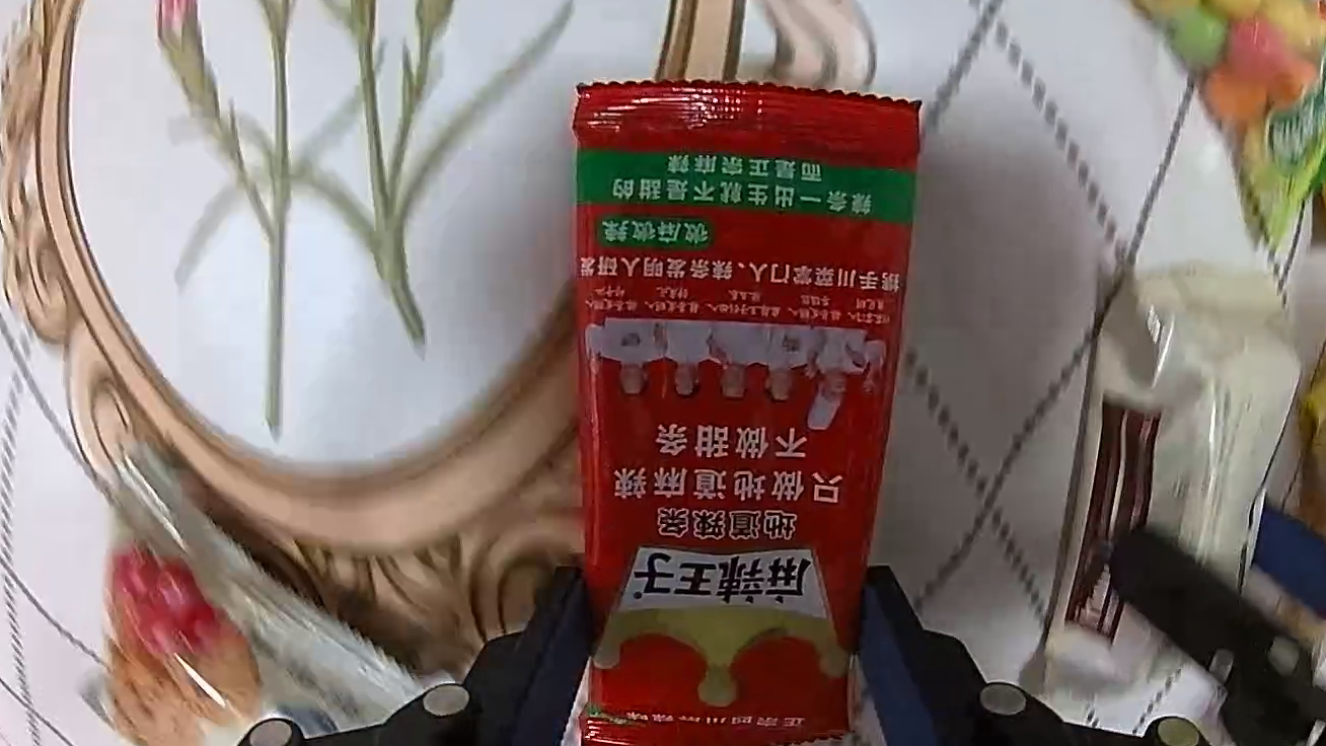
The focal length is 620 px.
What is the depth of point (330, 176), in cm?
8.2
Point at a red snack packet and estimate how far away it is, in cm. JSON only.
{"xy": [740, 220], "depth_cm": 8.4}
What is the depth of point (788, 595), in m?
0.102
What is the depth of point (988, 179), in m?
0.097
